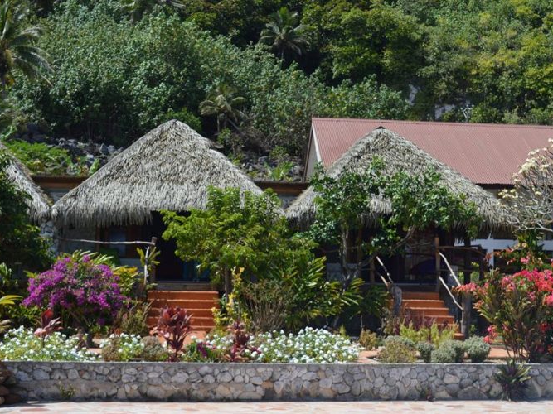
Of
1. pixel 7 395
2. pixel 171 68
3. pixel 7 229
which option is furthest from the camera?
pixel 171 68

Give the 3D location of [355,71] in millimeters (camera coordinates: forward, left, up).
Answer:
(45713, -3990, 6867)

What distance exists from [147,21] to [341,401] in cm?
3698

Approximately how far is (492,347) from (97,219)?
8416mm

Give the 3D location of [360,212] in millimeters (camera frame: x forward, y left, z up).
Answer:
(17935, -1664, -107)

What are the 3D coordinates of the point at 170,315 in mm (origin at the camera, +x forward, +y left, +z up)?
(12971, 1525, -1567)

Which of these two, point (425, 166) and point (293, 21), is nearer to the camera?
point (425, 166)

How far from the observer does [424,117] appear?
141 ft

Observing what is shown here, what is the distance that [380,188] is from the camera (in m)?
18.5

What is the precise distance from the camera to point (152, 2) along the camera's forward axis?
160ft

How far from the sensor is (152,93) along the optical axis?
40226mm

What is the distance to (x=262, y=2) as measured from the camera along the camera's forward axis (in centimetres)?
4916

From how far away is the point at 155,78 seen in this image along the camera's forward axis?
1646 inches

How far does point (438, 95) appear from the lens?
4308 cm

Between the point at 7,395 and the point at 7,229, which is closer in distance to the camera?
the point at 7,395

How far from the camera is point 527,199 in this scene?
60.9 feet

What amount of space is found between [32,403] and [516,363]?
6729 mm

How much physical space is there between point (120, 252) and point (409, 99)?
26.8 meters

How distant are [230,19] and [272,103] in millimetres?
9908

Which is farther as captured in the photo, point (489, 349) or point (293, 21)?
point (293, 21)

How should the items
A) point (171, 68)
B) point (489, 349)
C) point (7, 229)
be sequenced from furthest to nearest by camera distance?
point (171, 68)
point (7, 229)
point (489, 349)

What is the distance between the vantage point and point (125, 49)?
137 feet

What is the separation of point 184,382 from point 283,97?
29.7 metres
